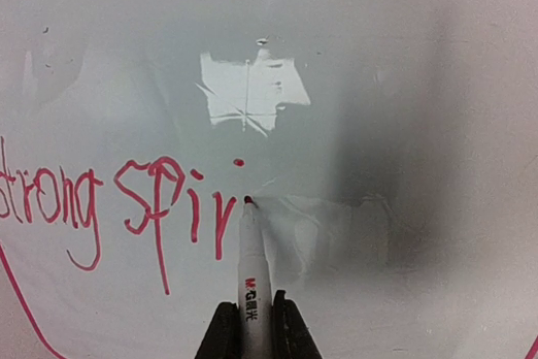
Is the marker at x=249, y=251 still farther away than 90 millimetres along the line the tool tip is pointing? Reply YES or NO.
NO
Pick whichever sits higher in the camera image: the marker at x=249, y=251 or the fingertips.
the marker at x=249, y=251
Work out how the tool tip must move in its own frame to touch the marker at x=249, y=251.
left 4 millimetres; down 24 millimetres; forward 51 millimetres
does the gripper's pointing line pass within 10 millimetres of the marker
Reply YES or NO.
NO
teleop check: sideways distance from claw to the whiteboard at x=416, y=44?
right 56 millimetres
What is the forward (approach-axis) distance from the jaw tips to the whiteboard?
around 56 millimetres
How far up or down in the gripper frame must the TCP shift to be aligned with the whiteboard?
up 66 millimetres
